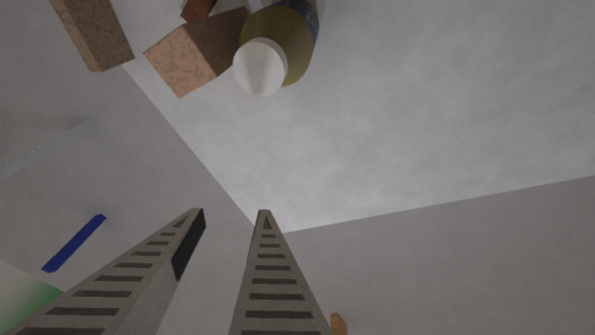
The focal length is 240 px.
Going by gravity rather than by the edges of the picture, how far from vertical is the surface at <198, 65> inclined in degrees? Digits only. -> 90
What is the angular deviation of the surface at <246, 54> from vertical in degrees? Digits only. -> 90
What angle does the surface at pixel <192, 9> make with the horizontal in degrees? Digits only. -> 0
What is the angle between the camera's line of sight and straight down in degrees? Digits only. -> 39
